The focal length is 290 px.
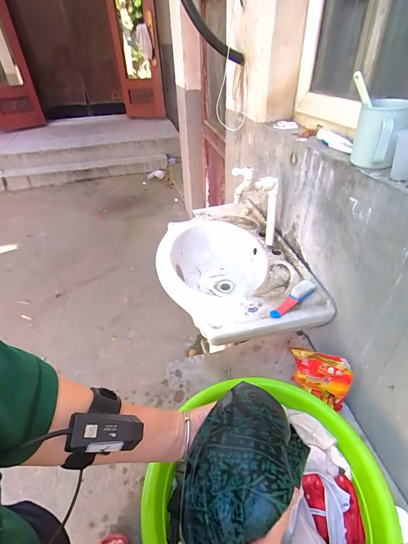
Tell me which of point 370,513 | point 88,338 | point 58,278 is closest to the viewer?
point 370,513

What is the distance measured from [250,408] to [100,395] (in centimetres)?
17.7

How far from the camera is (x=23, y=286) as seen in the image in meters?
2.112

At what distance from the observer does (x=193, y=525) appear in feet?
0.951

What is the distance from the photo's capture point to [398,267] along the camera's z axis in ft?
1.704

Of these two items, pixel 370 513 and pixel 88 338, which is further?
pixel 88 338

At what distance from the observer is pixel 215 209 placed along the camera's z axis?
1.139m

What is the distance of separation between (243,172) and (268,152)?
0.231 m

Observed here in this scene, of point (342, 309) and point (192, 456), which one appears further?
point (342, 309)

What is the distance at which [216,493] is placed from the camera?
0.940 ft

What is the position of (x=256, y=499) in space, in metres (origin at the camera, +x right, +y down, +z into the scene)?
(0.050, 0.217, 0.275)

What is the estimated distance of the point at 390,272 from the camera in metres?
0.538

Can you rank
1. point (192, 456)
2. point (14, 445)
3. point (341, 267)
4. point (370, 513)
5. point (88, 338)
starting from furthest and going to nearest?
point (88, 338) → point (341, 267) → point (370, 513) → point (192, 456) → point (14, 445)

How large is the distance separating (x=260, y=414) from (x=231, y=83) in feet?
3.698

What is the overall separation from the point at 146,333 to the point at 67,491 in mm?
777

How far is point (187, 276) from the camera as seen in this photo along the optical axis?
3.339 feet

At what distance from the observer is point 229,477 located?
28.9cm

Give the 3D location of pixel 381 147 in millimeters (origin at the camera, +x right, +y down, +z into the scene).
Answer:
(319, -223, 519)

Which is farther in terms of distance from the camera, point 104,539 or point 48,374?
point 104,539

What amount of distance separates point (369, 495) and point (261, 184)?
0.702 metres

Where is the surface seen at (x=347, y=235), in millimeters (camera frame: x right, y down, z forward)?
(313, -80, 630)

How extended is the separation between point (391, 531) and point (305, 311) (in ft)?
1.332

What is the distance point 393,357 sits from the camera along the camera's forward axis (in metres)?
0.580
